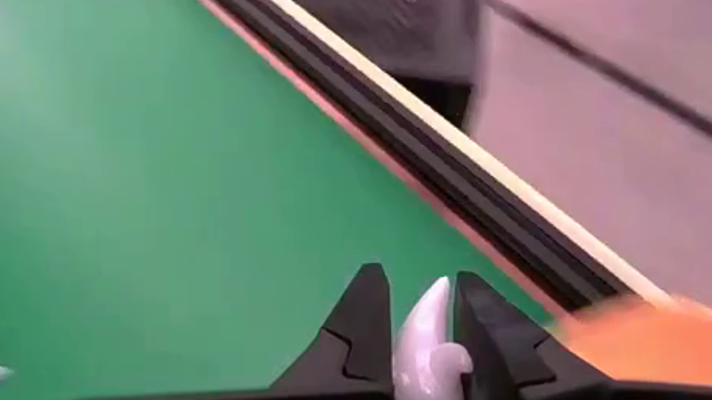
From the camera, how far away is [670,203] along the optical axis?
130.5 centimetres

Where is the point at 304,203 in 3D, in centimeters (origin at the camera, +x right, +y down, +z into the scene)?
(-2.7, 0.2, 27.4)

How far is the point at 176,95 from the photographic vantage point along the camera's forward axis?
322 millimetres

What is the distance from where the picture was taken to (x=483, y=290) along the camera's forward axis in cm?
9.5

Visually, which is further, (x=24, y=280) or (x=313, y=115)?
(x=313, y=115)

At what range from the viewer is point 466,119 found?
0.793 m

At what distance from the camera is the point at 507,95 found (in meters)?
1.543

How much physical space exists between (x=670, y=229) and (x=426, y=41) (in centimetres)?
90.4

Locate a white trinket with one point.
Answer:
(426, 357)

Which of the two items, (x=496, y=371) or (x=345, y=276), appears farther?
(x=345, y=276)

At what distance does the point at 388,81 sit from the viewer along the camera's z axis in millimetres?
312

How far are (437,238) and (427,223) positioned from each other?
1.1cm

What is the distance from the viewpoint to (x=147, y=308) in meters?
0.237

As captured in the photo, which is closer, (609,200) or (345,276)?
(345,276)

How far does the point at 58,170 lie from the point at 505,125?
4.407 feet

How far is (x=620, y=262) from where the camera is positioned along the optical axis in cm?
24.0

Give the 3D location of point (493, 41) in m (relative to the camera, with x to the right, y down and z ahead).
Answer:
(0.468, -0.540, 1.707)

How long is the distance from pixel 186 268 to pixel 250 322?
0.147 ft
